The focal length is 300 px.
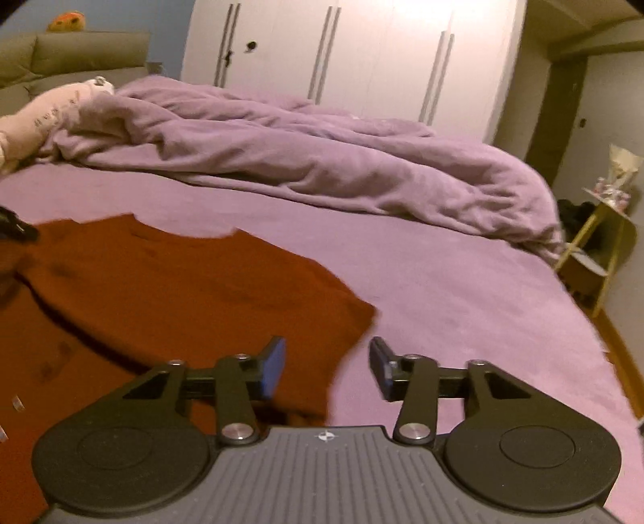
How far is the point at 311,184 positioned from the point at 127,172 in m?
0.42

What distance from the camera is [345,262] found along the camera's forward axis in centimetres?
39.4

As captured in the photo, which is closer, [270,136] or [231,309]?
[231,309]

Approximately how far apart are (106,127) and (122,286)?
61.2 cm

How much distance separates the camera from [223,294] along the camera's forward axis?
28.1 centimetres

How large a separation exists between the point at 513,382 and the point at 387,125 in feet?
3.98

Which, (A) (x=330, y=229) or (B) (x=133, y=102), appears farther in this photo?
(B) (x=133, y=102)

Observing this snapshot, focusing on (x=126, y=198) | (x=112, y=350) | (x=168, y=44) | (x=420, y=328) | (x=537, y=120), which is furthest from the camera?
(x=537, y=120)

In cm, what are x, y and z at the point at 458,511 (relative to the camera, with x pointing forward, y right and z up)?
(3.4, 2.1, -3.9)

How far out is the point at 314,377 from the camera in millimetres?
211

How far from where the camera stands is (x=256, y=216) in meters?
0.46

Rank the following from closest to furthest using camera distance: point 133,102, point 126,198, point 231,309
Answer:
point 231,309 → point 126,198 → point 133,102

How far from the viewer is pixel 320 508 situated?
0.04m

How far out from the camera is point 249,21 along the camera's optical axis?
1.67 meters

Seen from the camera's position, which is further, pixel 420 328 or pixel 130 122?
pixel 130 122

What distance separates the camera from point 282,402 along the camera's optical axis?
186 mm

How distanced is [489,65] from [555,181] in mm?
1637

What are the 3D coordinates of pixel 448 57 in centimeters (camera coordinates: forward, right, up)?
(156.1, 84.4, 149.4)

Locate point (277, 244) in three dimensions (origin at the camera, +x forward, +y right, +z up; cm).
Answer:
(39.7, -6.6, 3.7)

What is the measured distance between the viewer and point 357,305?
0.944ft

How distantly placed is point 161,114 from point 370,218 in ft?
1.88

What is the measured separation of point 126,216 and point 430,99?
2.07 metres

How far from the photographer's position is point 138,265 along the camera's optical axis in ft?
0.94
